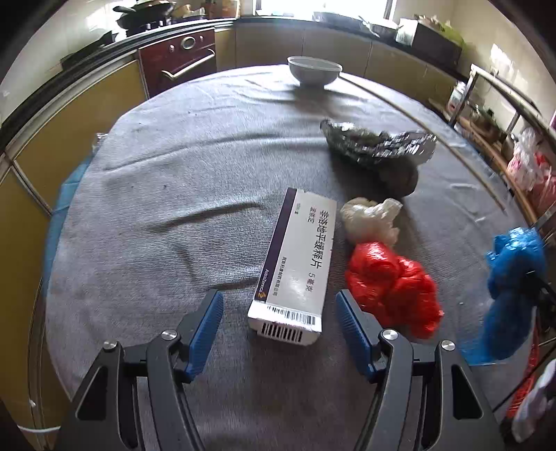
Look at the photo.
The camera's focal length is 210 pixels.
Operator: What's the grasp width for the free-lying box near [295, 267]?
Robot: 4.4 centimeters
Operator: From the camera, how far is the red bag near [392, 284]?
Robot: 12.1 centimeters
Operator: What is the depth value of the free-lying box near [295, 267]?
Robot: 14.1 centimeters
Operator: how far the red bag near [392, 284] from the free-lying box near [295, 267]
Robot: 6.6 centimeters
